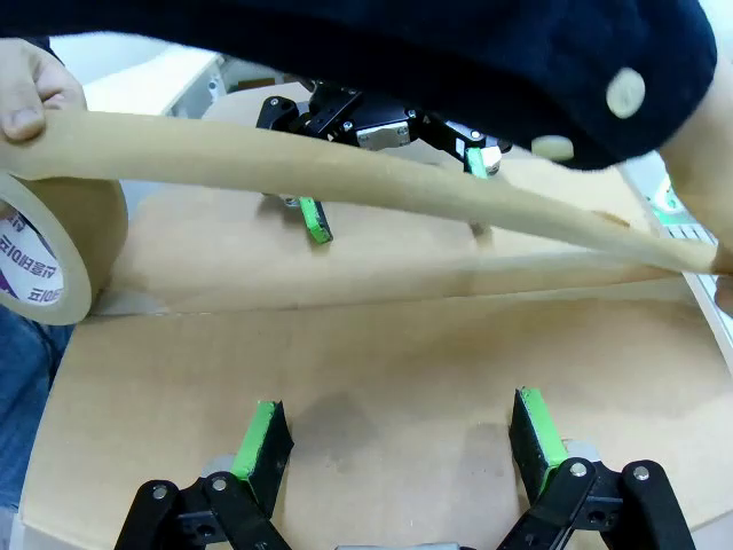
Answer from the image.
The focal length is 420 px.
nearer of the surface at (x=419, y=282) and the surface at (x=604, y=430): The surface at (x=604, y=430)
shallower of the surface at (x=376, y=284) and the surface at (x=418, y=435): The surface at (x=418, y=435)
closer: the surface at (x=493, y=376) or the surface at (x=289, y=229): The surface at (x=493, y=376)
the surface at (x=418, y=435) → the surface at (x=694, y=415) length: 206 mm
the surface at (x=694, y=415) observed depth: 221 mm
